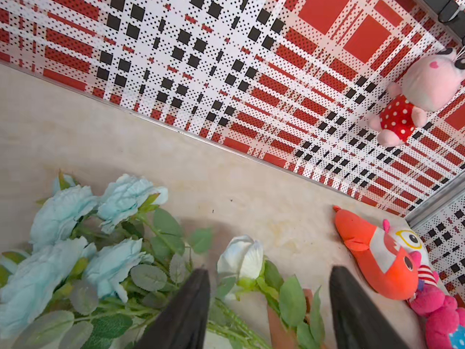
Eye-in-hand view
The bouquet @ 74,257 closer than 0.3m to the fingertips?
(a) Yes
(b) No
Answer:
a
